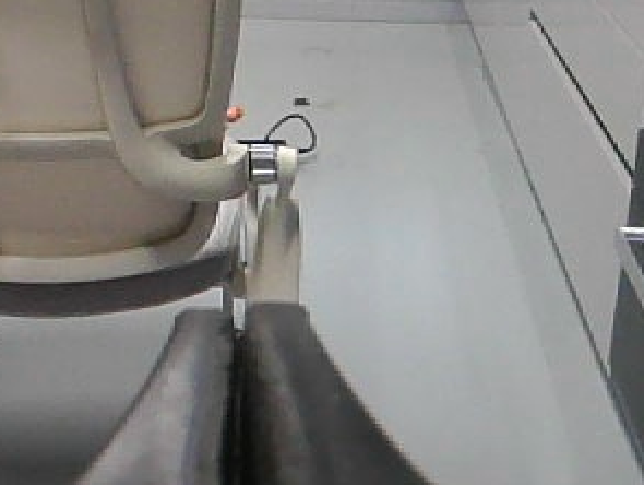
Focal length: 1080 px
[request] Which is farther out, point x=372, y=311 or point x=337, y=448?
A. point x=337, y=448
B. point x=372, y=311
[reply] B. point x=372, y=311
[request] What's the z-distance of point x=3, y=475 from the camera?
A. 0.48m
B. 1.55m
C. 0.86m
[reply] B. 1.55m
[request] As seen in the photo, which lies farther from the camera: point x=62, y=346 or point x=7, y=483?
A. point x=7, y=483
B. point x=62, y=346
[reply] B. point x=62, y=346
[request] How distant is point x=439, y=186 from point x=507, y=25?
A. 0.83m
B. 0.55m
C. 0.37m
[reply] B. 0.55m
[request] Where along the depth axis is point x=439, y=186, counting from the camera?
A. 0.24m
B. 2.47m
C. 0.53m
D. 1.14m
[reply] B. 2.47m
